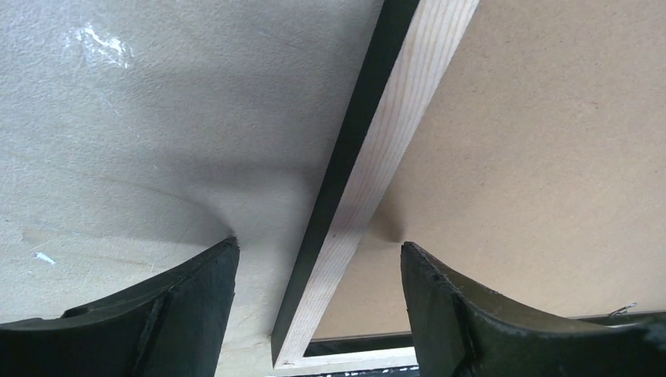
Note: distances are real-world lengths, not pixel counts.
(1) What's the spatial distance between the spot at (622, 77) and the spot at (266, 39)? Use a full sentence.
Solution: distance from the spot at (622, 77) to the spot at (266, 39) is roughly 13cm
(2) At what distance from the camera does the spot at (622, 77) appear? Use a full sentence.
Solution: In this image, the depth of the spot at (622, 77) is roughly 13cm.
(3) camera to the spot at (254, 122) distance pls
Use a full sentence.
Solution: The distance between the lens and the spot at (254, 122) is 11cm.
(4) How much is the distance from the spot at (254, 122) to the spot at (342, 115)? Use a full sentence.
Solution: The vector from the spot at (254, 122) to the spot at (342, 115) has a length of 3cm.
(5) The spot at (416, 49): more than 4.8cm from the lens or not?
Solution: yes
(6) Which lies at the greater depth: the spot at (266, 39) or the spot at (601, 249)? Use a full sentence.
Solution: Between the spot at (601, 249) and the spot at (266, 39), the one that lies farther from the camera is the spot at (601, 249).
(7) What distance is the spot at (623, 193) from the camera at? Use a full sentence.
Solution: Looking through the camera, the spot at (623, 193) is about 18cm away.
